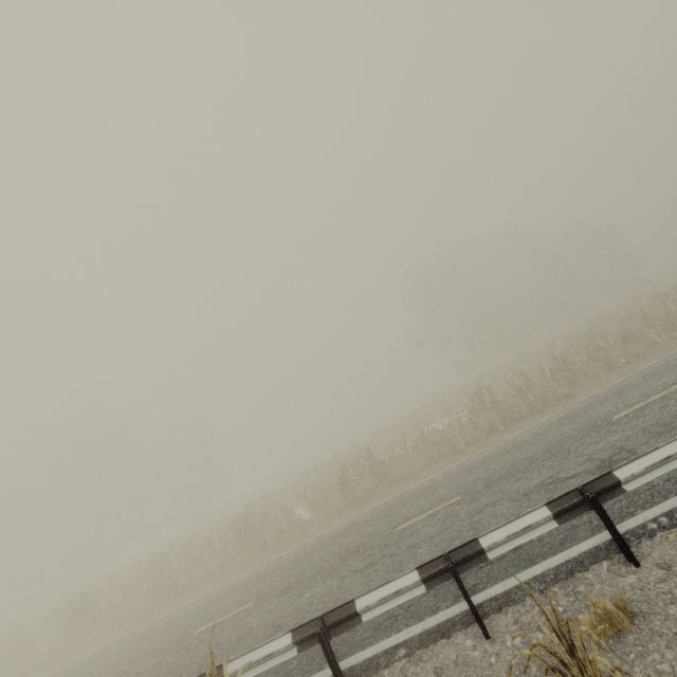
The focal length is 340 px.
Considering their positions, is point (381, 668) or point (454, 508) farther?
point (454, 508)

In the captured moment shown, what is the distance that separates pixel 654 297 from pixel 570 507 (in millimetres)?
21614

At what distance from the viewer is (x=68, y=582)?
110ft

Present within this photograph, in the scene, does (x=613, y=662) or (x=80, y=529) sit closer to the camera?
(x=613, y=662)

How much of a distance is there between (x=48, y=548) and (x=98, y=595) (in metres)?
26.9

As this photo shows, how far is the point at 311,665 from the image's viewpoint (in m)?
5.17

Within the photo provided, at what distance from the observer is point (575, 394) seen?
13.1 metres

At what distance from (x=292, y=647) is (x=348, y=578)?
261 centimetres

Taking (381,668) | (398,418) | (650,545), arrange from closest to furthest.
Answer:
(650,545) < (381,668) < (398,418)

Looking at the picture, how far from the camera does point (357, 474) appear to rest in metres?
15.4

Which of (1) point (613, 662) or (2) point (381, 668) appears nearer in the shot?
(1) point (613, 662)

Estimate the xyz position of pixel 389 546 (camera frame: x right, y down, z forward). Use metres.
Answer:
(1.16, 4.69, 7.64)

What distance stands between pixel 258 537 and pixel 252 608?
314 inches

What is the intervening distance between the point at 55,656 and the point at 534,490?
2164cm

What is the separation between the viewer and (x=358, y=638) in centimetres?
522

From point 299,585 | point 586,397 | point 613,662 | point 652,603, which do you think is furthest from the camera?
point 586,397

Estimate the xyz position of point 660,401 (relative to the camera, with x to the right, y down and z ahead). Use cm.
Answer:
(730, 143, 767)
